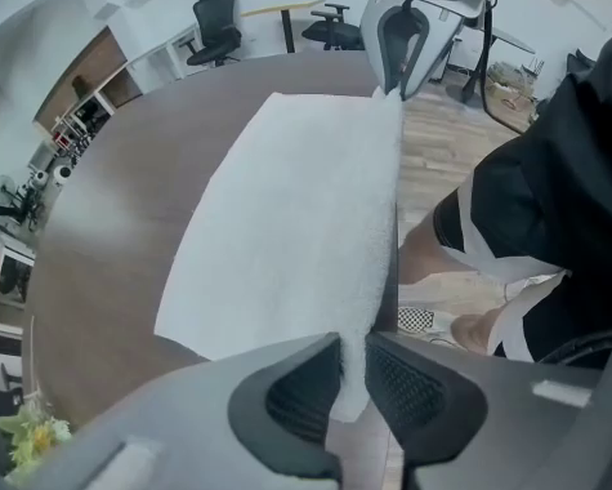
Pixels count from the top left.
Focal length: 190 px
Q1. For my depth test, please say which of the point at (360, 276) and the point at (308, 166) is the farther object.
A1. Looks like the point at (308, 166).

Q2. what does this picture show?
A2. two grippers are holding a white towel at the edge of a brown table while someone in black shorts is next to it.

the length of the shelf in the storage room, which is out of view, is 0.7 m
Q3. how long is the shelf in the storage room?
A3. the shelf in the storage room is 0.7 m long.

Q4. How far away from the viewer does the point at (452, 163) sit? A rough figure will do.
A4. Roughly 979 millimetres.

Q5. Report the depth value at the point at (308, 58). A rough figure will do.
A5. 276 millimetres.

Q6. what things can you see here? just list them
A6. white towel, brown table, grippers, office chairs, person's legs, flowers

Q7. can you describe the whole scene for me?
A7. a white towel is spread over a dark brown table, with one gripper holding it up close and another at the far end. someone in black and white shorts is on the right, above a wood-look floor. there are black office chairs in the background and some yellow and green flowers in the bottom left corner.

Q8. Give me the depth of the cloth seen at (348, 379). A rough figure will do.
A8. The cloth seen at (348, 379) sits about 108 millimetres away.

